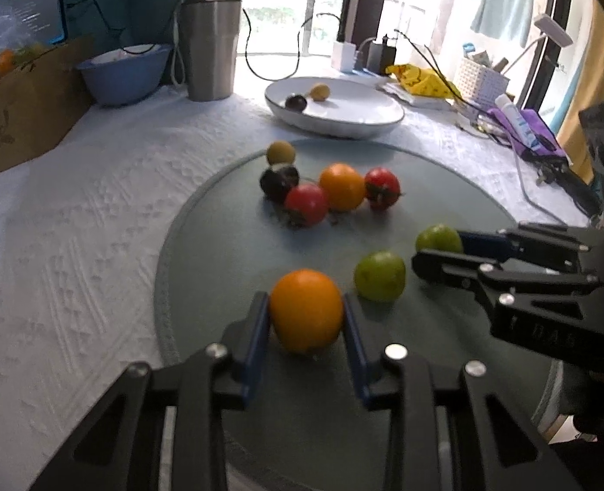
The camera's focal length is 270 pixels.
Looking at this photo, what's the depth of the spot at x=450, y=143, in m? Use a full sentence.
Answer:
The distance between the lens and the spot at x=450, y=143 is 0.310m.
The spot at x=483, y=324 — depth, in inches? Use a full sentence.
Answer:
The z-distance from the camera to the spot at x=483, y=324 is 5.4in.
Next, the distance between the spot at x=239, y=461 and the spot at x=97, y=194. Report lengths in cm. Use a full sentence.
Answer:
The vector from the spot at x=239, y=461 to the spot at x=97, y=194 has a length of 22.3cm.
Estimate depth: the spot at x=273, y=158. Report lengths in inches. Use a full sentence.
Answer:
From where the picture was taken, the spot at x=273, y=158 is about 8.2in away.
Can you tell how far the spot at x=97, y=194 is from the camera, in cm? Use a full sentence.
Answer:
From the viewpoint of this photo, the spot at x=97, y=194 is 17.9cm away.
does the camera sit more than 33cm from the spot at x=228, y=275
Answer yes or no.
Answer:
no
